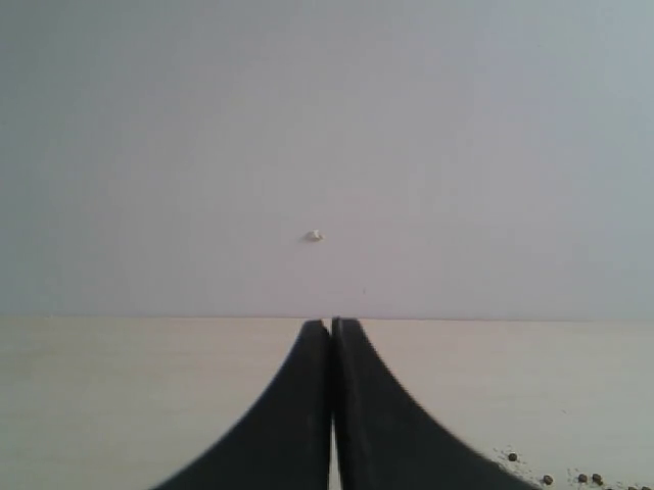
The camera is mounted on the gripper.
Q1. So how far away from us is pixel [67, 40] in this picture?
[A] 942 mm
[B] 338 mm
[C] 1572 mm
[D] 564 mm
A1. [D] 564 mm

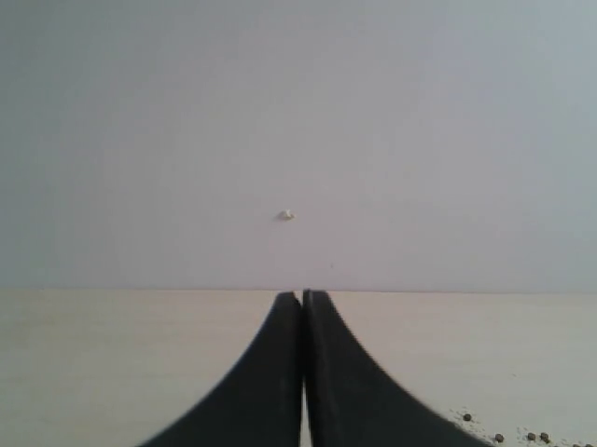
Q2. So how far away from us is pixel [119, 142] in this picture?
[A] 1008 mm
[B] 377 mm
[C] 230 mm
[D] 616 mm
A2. [D] 616 mm

